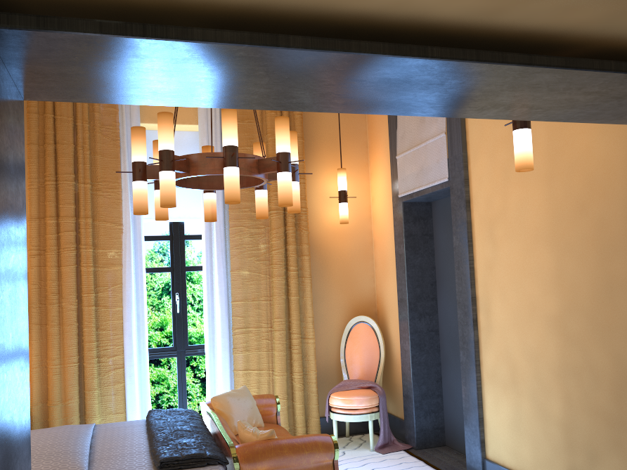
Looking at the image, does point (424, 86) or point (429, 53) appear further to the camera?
point (424, 86)

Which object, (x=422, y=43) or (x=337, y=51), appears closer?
(x=337, y=51)

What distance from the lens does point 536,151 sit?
373 cm

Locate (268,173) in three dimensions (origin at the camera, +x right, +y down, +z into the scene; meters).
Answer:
(-0.29, -0.39, 4.03)

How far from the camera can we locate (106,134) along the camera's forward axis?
5.46 meters

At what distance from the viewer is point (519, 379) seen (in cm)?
394

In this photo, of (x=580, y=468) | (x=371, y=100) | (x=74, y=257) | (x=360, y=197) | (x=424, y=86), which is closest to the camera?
(x=424, y=86)

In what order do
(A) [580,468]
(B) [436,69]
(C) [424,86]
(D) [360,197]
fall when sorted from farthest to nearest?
(D) [360,197]
(A) [580,468]
(C) [424,86]
(B) [436,69]

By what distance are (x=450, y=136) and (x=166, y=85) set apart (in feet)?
10.2

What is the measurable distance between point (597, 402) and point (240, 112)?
3.93 meters

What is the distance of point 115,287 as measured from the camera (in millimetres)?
5377

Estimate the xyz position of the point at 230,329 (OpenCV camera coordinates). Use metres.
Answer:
(-0.76, 0.86, 5.72)

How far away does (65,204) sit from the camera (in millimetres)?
5255

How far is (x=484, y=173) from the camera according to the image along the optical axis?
4.28 meters

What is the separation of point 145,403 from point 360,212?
8.84ft

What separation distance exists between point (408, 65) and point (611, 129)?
1.82 meters

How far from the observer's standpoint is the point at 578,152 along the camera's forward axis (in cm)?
338

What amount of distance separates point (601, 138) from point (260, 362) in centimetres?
359

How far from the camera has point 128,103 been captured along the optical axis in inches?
82.0

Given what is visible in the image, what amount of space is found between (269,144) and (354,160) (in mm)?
941

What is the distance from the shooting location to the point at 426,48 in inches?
69.7

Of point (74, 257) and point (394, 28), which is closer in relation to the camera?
point (394, 28)

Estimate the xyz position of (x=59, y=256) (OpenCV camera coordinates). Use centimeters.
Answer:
(-212, 18, 526)
